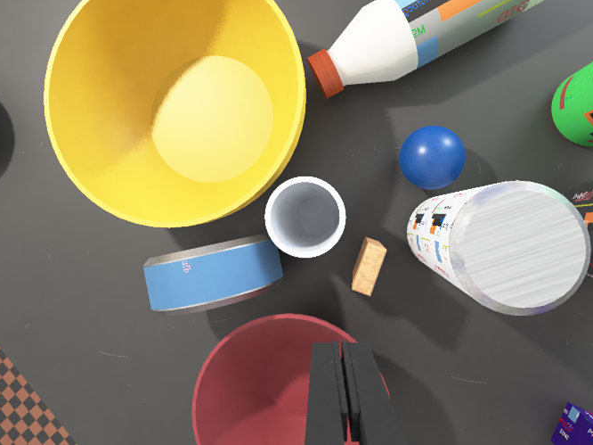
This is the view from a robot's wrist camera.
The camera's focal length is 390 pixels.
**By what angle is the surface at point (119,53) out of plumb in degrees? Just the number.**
26

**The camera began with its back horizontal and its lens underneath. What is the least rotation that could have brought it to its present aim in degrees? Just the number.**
9

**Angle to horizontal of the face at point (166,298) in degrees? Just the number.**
23

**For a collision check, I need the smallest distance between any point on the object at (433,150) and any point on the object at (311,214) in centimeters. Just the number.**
4.7

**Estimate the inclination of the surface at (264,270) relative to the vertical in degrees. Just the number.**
29

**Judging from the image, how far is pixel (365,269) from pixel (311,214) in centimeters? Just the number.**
8.3

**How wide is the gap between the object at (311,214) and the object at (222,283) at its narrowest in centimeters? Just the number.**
0.5

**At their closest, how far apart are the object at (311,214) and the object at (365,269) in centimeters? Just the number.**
1.6

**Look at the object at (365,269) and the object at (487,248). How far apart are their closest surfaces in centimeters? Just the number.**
2.0

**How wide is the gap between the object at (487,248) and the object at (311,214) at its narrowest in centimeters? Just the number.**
4.3

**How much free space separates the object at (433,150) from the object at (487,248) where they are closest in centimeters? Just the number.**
0.5

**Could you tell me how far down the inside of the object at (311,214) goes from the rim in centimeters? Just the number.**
6.9

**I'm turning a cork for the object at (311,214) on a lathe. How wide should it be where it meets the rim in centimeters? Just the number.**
4.0

